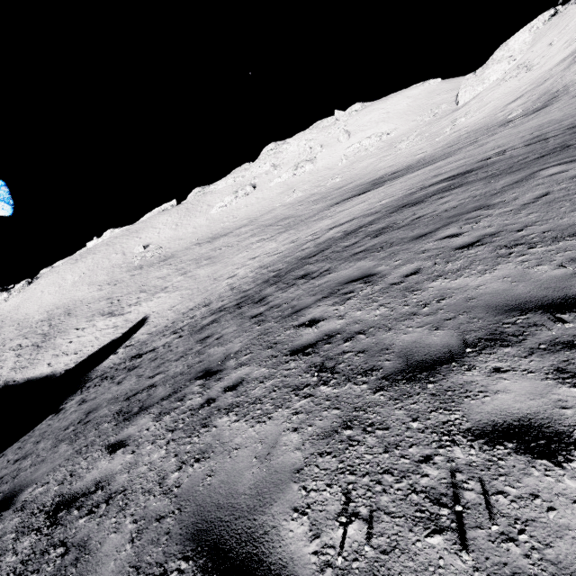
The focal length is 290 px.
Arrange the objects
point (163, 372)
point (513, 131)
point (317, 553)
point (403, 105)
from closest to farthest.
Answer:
point (317, 553) < point (163, 372) < point (513, 131) < point (403, 105)

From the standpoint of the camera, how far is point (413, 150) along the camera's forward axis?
4534cm

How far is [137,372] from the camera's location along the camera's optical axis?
11.5m

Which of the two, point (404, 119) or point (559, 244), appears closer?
point (559, 244)

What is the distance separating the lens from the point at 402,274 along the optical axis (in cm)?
611

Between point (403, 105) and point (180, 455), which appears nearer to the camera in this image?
point (180, 455)

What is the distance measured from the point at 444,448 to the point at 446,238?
19.5 ft

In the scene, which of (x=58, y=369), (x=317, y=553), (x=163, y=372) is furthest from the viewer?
(x=58, y=369)

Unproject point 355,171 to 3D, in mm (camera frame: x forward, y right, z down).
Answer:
(52875, 12310, -21398)

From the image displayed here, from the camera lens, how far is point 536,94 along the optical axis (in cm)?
3425

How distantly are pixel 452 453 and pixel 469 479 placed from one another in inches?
8.5

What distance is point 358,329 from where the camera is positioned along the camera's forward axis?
190 inches

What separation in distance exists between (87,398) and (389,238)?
46.7 ft

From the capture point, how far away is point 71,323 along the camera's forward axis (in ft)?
126

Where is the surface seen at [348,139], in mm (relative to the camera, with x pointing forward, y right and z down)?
(64812, 13671, -33318)

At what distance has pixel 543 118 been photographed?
24.7 meters

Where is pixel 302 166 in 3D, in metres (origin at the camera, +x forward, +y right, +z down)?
(65.25, 3.36, -27.43)

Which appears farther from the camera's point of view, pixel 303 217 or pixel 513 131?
pixel 303 217

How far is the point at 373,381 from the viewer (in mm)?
3383

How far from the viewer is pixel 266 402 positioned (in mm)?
3984

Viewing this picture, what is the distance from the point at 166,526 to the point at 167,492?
0.50 metres

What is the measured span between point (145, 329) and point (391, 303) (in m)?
25.9

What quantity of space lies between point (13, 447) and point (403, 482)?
15376 mm
